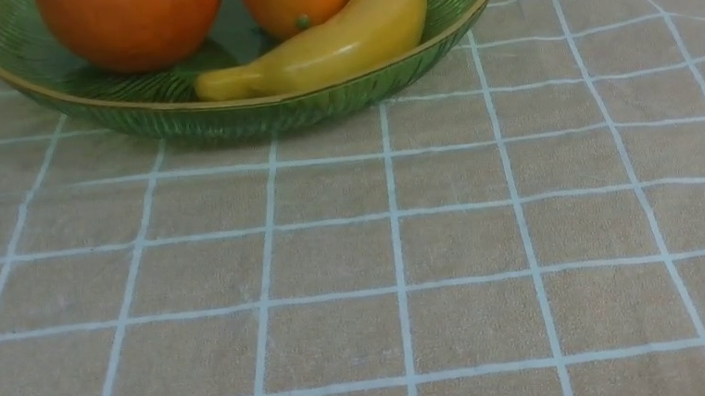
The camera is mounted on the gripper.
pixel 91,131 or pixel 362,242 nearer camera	pixel 362,242
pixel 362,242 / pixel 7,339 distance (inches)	4.9
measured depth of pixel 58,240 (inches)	13.2
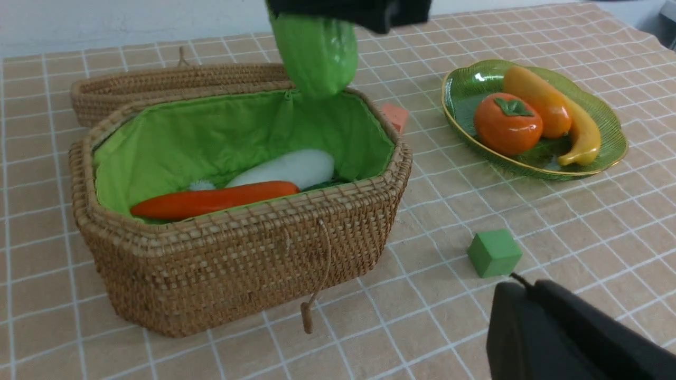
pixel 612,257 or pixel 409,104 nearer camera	pixel 612,257
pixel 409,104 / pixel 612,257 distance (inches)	13.4
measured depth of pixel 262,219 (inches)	13.9
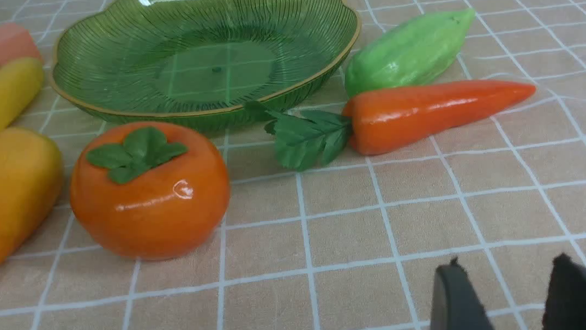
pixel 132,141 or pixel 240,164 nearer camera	pixel 132,141
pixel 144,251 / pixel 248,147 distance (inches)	4.6
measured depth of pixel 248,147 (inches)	13.9
